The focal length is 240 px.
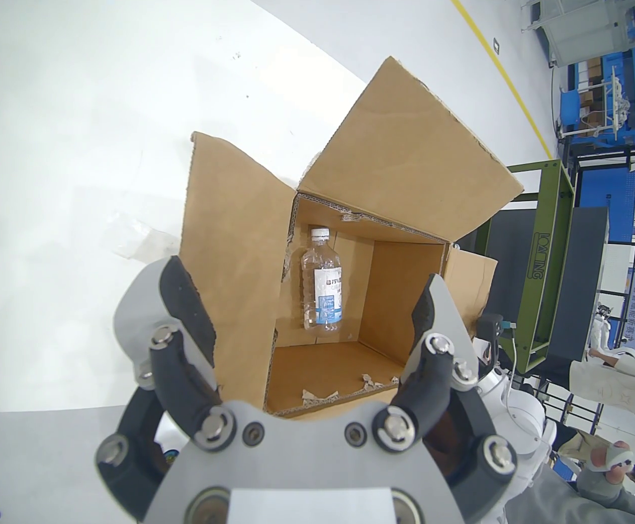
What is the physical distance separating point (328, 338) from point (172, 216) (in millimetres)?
345

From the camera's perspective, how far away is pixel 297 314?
43.2 cm

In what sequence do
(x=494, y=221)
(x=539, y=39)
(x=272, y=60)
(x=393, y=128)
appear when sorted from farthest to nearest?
1. (x=539, y=39)
2. (x=494, y=221)
3. (x=272, y=60)
4. (x=393, y=128)

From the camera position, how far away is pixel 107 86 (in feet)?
0.81

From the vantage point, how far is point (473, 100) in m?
1.98

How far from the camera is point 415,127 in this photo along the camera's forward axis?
0.654 feet

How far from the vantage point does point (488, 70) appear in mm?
2082

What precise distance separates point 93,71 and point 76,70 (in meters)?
0.02

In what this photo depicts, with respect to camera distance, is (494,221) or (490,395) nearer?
(490,395)

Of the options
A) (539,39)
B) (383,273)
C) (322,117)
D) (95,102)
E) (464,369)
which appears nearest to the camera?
(464,369)

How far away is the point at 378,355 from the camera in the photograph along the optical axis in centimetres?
46.3

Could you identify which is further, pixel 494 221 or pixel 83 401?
pixel 494 221

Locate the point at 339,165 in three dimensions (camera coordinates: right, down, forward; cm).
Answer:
(1.9, -8.6, 21.4)

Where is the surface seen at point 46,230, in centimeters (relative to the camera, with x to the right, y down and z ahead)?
(-29.7, -3.5, 23.2)

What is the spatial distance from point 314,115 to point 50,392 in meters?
0.54

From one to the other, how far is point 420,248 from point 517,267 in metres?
1.15

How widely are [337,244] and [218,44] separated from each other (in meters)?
0.35

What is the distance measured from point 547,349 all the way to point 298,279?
120.4 cm

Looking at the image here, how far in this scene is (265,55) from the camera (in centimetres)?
34.7

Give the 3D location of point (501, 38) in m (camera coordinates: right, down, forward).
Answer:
(1.802, -2.182, 2.181)

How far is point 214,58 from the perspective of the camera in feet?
1.01

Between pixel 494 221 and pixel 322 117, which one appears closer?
pixel 322 117

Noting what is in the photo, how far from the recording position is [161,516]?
0.143 feet
